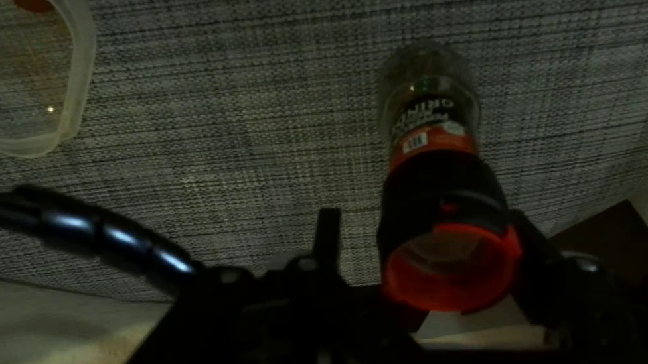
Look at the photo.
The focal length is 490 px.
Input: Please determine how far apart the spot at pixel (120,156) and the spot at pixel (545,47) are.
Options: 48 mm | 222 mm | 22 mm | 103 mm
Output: 222 mm
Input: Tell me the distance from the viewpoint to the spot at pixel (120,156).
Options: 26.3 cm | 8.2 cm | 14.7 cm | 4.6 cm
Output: 26.3 cm
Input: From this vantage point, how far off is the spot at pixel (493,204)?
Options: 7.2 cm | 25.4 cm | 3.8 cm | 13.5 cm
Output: 13.5 cm
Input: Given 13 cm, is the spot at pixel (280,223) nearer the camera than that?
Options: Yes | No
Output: No
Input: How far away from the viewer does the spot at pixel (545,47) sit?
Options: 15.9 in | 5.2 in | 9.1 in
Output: 9.1 in
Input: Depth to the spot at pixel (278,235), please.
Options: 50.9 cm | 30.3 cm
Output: 30.3 cm
